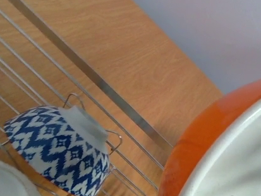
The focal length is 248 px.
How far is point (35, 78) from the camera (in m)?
0.37
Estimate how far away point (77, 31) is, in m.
0.48
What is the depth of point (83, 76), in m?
0.43
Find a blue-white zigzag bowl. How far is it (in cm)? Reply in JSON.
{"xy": [59, 151], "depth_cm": 21.3}
